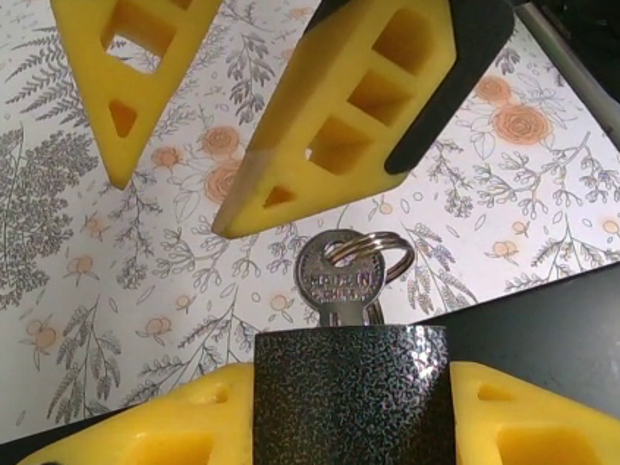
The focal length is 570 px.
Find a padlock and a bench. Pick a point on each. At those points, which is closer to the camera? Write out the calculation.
Padlock: pixel (352, 420), depth ≈ 8.3 cm
Bench: pixel (0, 229), depth ≈ 36.4 cm
Compare the depths: 8.3 < 36.4
Answer: padlock
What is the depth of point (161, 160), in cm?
39.5
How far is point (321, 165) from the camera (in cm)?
11.9
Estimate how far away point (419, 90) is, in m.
0.109
